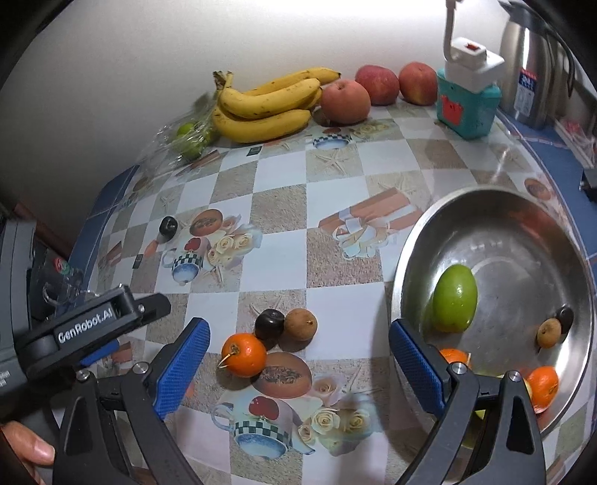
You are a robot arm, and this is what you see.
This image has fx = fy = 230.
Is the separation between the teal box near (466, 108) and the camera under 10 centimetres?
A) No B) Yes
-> A)
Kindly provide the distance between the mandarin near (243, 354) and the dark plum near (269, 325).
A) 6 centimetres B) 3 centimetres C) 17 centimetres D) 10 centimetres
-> B)
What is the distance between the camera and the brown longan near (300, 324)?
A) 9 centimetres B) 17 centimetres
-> B)
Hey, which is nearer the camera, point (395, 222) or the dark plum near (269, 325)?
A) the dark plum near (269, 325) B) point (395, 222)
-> A)
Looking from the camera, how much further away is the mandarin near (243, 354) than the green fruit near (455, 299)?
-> 3 centimetres
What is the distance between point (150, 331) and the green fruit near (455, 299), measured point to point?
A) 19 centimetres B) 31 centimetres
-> B)
